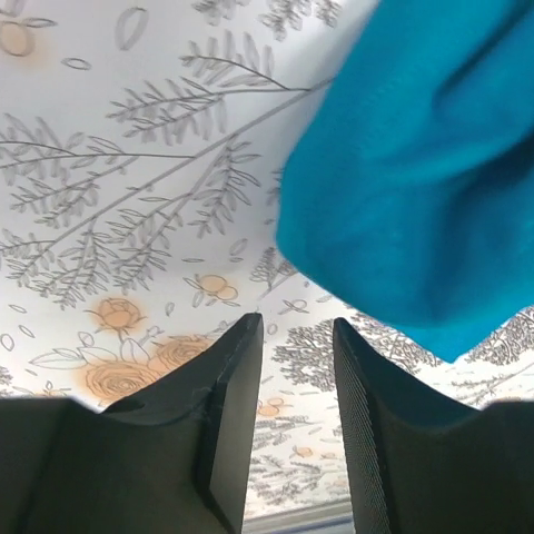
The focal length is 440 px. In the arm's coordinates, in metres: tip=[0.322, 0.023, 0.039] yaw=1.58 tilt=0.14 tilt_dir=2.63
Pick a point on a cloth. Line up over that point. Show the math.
Cloth: pixel (481, 152)
Spot straight below the gripper: (290, 269)
Offset right in the picture: about 0.056 m
Offset up in the picture: about 0.053 m
Picture right, in the arm's axes = (cos(yaw), sin(yaw)) = (cos(1.58), sin(1.58)) = (-0.009, 1.000)
Picture up, in the arm's axes = (-sin(yaw), cos(yaw)) = (-1.000, -0.009)
Move = offset right * picture right + offset up * picture up = 0.056 * (-0.009, 1.000) + 0.053 * (-1.000, -0.009) = (-0.054, 0.056) m
Target = tip + move = (0.322, 0.023) + (-0.054, 0.056) = (0.268, 0.079) m
Distance to move = sqrt((-0.054)^2 + 0.056^2) = 0.078 m
Lined up already (within 0.02 m)? 0.078 >= 0.02, so no
